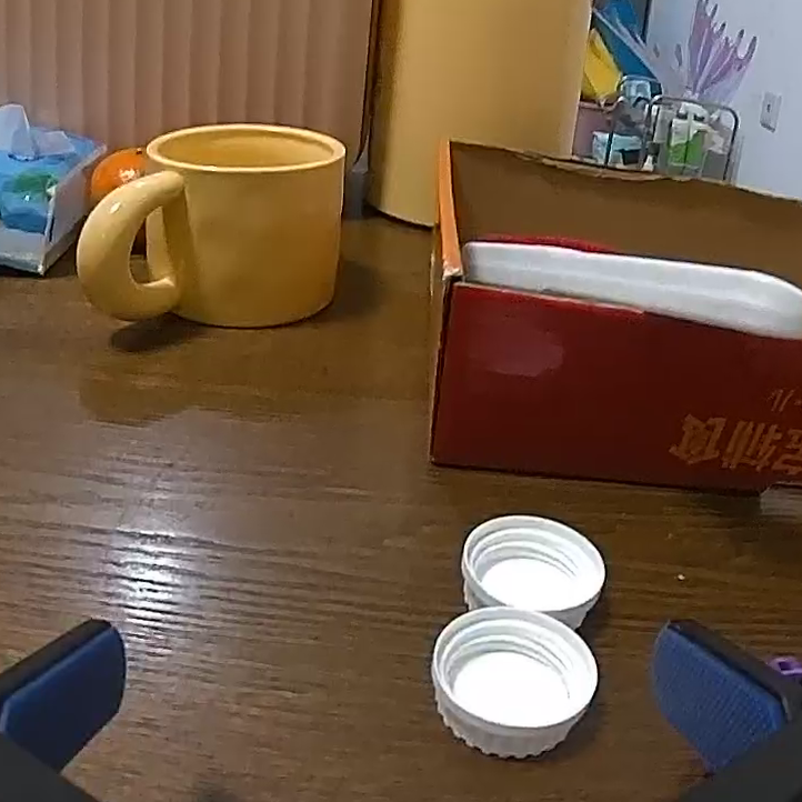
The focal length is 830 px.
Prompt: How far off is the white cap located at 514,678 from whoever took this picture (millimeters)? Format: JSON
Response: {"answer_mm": 201}

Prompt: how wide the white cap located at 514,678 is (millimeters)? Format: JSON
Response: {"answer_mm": 40}

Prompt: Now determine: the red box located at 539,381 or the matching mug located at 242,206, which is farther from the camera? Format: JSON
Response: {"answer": "matching mug"}

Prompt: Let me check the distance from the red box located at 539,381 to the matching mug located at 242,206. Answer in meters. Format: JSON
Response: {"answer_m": 0.157}

